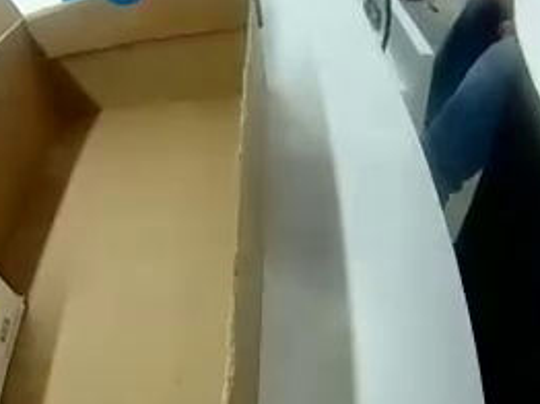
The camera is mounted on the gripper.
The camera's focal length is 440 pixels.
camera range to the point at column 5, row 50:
22.4 centimetres
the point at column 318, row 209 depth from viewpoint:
22.9 centimetres
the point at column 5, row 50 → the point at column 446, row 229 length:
27.5 centimetres
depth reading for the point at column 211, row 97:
29.6 centimetres
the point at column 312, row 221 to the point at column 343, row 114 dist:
9.2 centimetres
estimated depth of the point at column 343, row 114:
28.1 centimetres
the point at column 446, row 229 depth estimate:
21.4 centimetres
